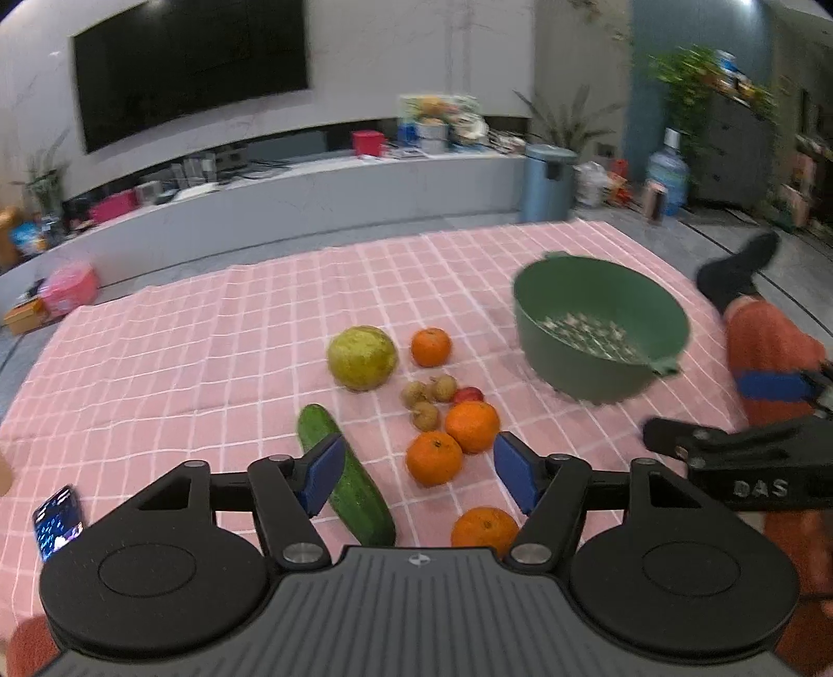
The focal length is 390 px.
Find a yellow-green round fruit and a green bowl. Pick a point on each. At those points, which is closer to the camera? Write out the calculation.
Yellow-green round fruit: at (363, 358), depth ≈ 34.5 cm
Green bowl: at (600, 330), depth ≈ 44.5 cm
Comparison: 34.5 < 44.5
Answer: yellow-green round fruit
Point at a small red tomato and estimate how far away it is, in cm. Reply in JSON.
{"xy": [469, 393], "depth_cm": 34.5}
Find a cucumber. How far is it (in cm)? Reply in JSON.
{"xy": [357, 501], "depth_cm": 25.0}
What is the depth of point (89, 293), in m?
1.397
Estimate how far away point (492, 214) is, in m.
1.878
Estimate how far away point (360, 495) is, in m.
0.254
